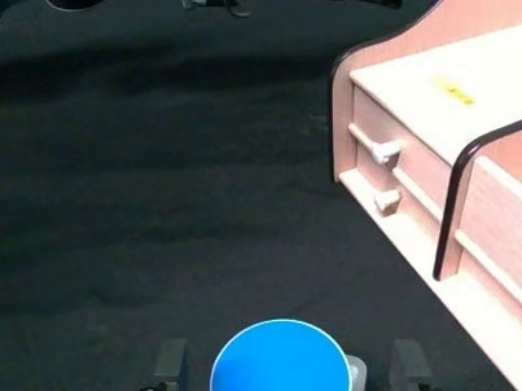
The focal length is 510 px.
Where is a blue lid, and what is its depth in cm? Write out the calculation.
Position in the image: (283, 372)
Endpoints: (211, 385), (350, 385)
Apparent size = 350 − 211 = 139 px
Real size ≈ 5.2 cm
Depth = focal length × real size / apparent size = 510 × 5.2 / 139 = 19.1 cm
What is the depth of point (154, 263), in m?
0.318
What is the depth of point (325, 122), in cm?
41.8
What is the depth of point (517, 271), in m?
0.221
